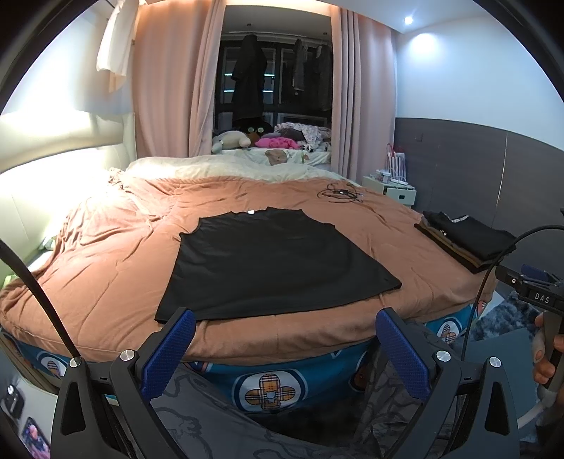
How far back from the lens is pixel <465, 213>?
Looking through the camera, pixel <465, 213> is about 1.25 m away.
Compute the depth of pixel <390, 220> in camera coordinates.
From the viewpoint of this photo, pixel <390, 220> is 0.82 m away.
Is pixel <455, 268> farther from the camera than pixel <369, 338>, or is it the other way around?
Seen from the camera, of pixel <455, 268> and pixel <369, 338> the further one is pixel <455, 268>.
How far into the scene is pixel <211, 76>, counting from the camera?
In this image, the depth of pixel <211, 76> is roughly 1.33 m.
